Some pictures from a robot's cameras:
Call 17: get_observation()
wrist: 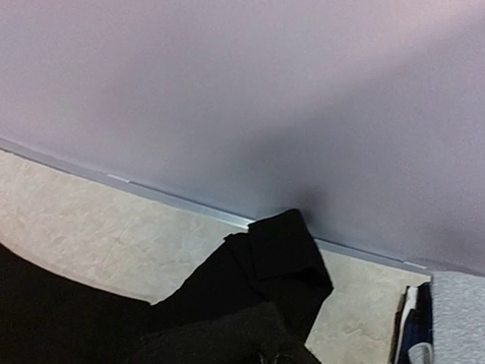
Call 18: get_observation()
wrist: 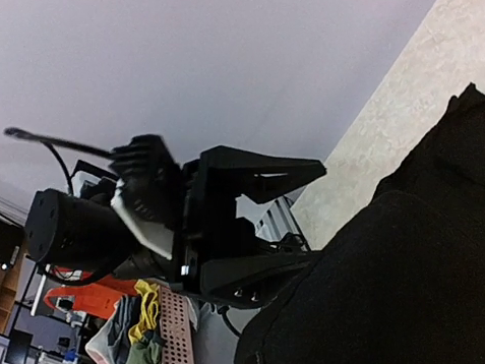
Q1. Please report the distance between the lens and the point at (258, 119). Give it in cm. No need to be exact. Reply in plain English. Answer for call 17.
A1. The picture puts the point at (258, 119) at a depth of 41 centimeters.

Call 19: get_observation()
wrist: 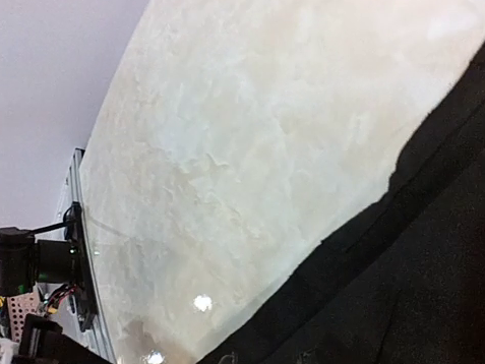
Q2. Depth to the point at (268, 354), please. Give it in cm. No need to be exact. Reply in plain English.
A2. The distance from the camera to the point at (268, 354) is 16 centimeters.

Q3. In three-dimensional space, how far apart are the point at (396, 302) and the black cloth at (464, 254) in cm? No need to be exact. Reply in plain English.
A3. From the point at (396, 302) to the black cloth at (464, 254) it is 3 centimeters.

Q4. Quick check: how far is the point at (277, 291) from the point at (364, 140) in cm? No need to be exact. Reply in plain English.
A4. As the crow flies, the point at (277, 291) to the point at (364, 140) is 8 centimeters.

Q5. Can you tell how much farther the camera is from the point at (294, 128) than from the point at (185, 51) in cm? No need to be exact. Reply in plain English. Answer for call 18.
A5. The difference in camera distance, the point at (294, 128) minus the point at (185, 51), is 10 centimeters.

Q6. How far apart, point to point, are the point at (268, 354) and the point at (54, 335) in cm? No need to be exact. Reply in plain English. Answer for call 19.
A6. Between the point at (268, 354) and the point at (54, 335), the distance is 15 centimeters.

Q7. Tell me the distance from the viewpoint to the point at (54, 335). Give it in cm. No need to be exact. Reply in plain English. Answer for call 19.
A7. The depth of the point at (54, 335) is 21 centimeters.

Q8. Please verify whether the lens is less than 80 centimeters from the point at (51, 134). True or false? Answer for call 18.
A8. true

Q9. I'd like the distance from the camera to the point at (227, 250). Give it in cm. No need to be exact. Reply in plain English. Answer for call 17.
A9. The point at (227, 250) sits 49 centimeters from the camera.

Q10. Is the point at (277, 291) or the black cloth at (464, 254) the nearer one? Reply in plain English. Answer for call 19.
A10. Of the point at (277, 291) and the black cloth at (464, 254), the camera is closer to the black cloth at (464, 254).

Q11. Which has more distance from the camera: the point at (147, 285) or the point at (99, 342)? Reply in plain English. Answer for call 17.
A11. Of the point at (99, 342) and the point at (147, 285), the one sitting further away is the point at (147, 285).

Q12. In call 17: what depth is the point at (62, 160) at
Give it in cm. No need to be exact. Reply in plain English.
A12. The distance from the camera to the point at (62, 160) comes out to 57 centimeters.

